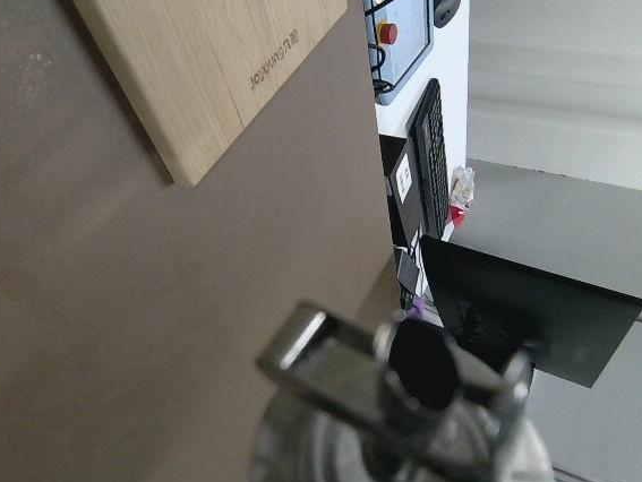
<question>Camera distance of the point at (137, 127)? No need to be exact.</question>
<answer>approx. 32 cm</answer>
<question>Tell me the distance from the camera to the point at (176, 135). No need to be exact.</question>
<answer>approx. 33 cm</answer>
<question>Tell me the distance from the viewpoint to the point at (260, 289). No need to be exact.</question>
<answer>approx. 49 cm</answer>
<question>how much further is the point at (490, 298) than the point at (24, 377) from the cam
No need to be exact.</question>
<answer>approx. 58 cm</answer>
<question>Which of the point at (102, 369) and the point at (373, 153) is at the front, depth-wise?</question>
<answer>the point at (102, 369)</answer>
<question>what is distance between the point at (102, 369) and the point at (176, 135)
No need to be exact.</question>
<answer>approx. 16 cm</answer>
